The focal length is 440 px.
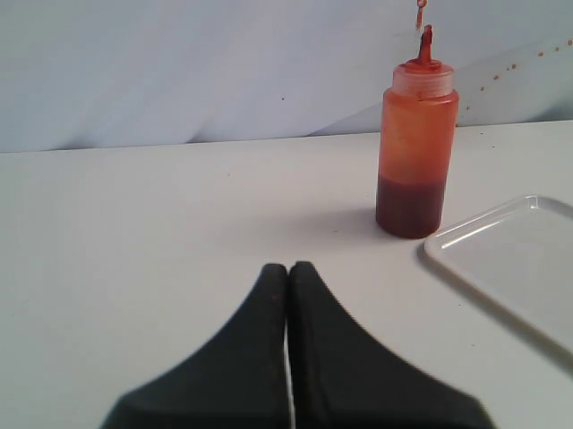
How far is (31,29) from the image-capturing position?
0.587 m

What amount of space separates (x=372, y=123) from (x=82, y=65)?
436 millimetres

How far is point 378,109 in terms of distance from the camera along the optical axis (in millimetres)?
696

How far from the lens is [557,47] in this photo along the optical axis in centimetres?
67.2

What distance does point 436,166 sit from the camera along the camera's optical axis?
1.396 feet

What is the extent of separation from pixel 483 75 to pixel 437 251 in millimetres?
382

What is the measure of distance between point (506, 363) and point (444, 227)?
0.177 meters

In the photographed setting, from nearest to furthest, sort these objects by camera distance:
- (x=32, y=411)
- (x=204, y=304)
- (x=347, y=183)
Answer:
(x=32, y=411) < (x=204, y=304) < (x=347, y=183)

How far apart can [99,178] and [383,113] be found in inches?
15.48

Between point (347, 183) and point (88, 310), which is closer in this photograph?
point (88, 310)

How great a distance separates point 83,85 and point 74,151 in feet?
0.367

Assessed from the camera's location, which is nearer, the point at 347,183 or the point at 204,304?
the point at 204,304

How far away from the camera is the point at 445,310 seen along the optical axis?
1.206ft

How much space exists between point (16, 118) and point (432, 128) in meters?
0.588

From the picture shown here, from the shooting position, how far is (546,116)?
739 mm

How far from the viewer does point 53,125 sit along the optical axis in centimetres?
66.4

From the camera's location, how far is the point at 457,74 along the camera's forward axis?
68.0 cm

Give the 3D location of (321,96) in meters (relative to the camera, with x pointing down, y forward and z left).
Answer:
(-0.151, 0.673, -0.056)

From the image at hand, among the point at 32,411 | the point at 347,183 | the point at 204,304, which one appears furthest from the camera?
the point at 347,183

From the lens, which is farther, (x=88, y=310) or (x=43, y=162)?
(x=43, y=162)

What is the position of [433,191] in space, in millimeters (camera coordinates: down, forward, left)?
(-3, 439, -148)

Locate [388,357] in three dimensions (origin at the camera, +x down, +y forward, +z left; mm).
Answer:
(26, 70, -16)

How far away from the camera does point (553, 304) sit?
0.369 metres
